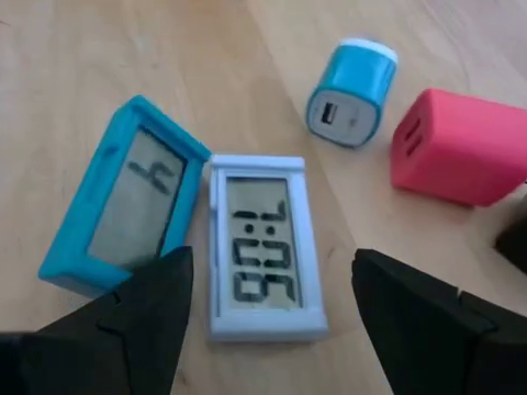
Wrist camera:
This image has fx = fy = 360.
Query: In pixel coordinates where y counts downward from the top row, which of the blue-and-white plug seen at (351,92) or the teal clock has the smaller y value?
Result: the blue-and-white plug
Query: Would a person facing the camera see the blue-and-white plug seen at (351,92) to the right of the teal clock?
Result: no
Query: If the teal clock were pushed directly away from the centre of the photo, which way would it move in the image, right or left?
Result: left
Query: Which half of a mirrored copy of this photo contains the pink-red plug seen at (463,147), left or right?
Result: left
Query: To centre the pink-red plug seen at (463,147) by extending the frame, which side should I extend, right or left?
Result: right
